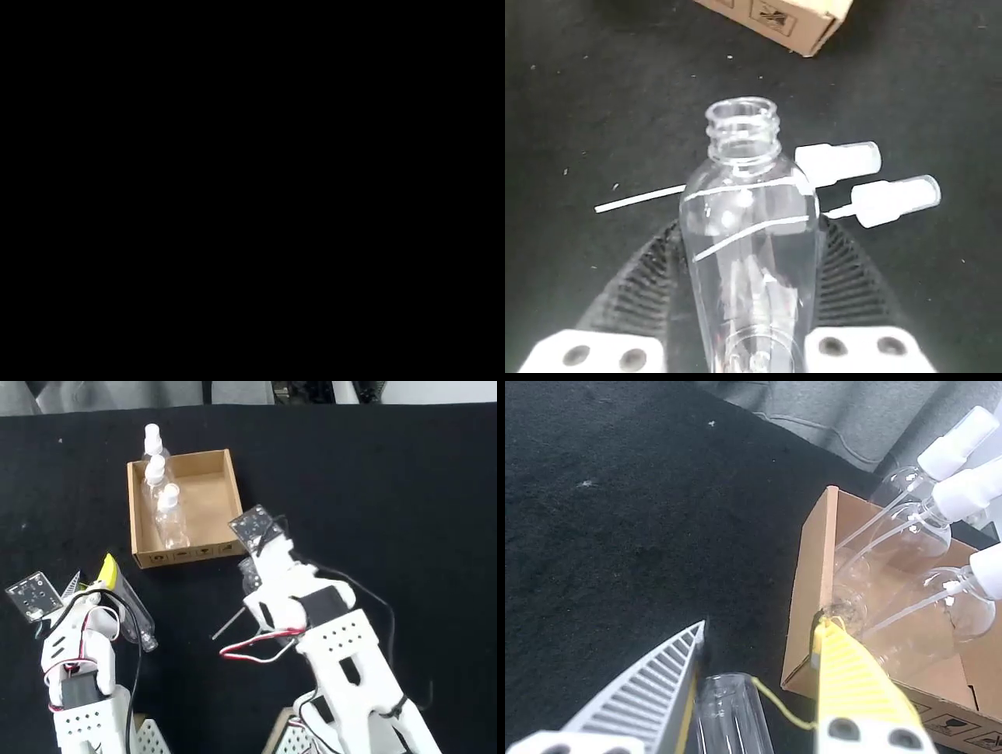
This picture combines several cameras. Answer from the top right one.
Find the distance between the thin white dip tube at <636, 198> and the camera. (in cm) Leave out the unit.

19.6

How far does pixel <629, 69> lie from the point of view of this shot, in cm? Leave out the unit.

19.5

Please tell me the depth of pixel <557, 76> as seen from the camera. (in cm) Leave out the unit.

19.3

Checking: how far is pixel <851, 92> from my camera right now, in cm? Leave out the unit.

20.2

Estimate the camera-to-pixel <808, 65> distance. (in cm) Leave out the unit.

20.0

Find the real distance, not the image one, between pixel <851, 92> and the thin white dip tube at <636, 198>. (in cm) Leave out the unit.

13.5

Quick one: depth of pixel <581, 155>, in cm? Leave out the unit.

19.3

